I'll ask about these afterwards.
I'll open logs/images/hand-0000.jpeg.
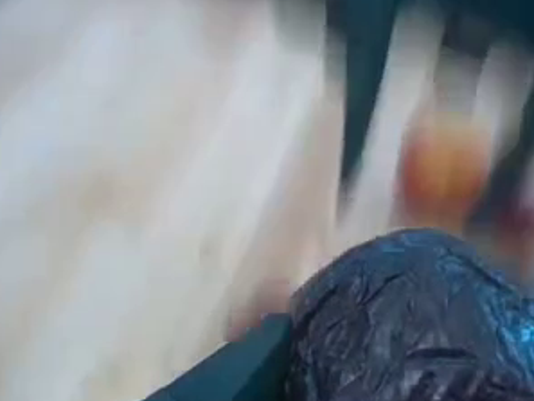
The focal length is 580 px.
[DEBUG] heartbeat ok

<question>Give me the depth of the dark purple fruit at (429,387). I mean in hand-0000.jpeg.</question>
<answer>roughly 7.4 centimetres</answer>
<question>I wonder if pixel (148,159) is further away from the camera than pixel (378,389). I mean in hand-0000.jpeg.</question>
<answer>yes</answer>
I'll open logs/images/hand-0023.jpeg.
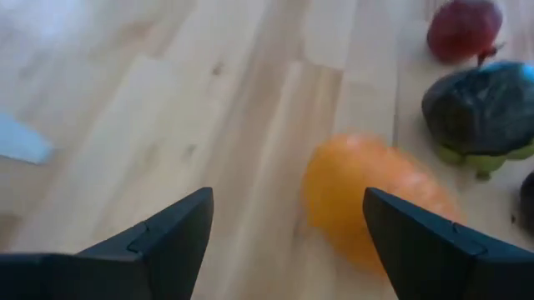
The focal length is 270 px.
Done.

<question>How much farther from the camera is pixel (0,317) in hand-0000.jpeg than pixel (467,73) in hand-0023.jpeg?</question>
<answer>20.8 centimetres</answer>
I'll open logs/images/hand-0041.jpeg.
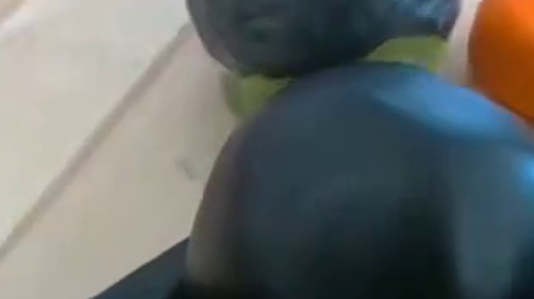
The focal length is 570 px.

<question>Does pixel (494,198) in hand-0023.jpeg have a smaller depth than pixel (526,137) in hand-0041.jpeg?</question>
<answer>no</answer>
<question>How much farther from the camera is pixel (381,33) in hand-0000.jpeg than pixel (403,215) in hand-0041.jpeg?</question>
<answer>16.8 centimetres</answer>
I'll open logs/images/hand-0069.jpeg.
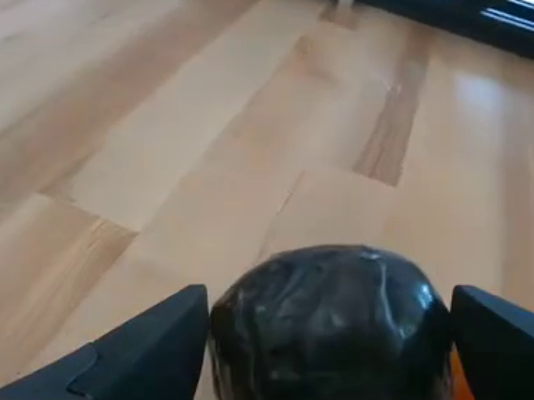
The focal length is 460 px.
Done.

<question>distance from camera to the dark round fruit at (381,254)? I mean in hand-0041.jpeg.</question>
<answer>roughly 6.7 centimetres</answer>
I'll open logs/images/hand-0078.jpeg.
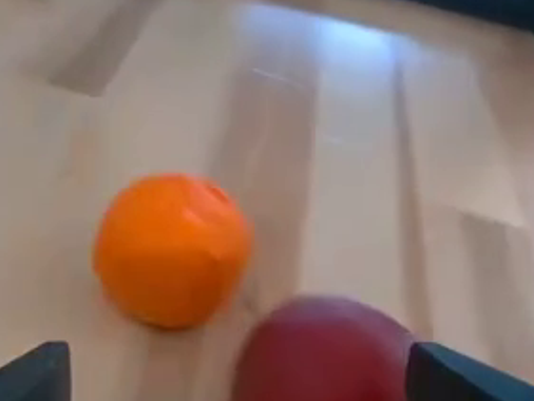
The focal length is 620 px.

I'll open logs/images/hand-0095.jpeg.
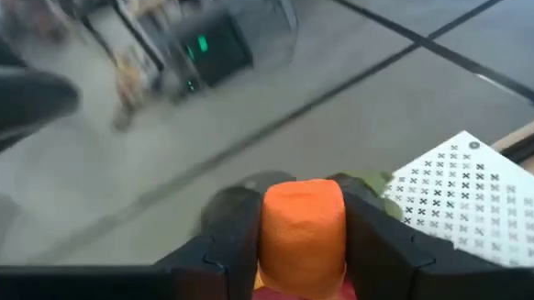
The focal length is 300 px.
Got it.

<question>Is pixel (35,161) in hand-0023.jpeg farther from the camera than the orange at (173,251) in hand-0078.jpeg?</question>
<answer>yes</answer>
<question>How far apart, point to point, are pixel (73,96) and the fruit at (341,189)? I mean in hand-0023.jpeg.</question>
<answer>roughly 21.7 centimetres</answer>
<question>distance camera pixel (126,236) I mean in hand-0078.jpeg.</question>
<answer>roughly 15.5 centimetres</answer>
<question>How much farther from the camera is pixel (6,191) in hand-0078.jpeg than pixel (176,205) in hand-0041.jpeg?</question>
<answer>7.0 centimetres</answer>
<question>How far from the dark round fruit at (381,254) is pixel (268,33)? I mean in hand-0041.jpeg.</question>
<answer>roughly 5.0 centimetres</answer>
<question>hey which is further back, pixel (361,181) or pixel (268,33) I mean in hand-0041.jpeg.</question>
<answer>pixel (268,33)</answer>
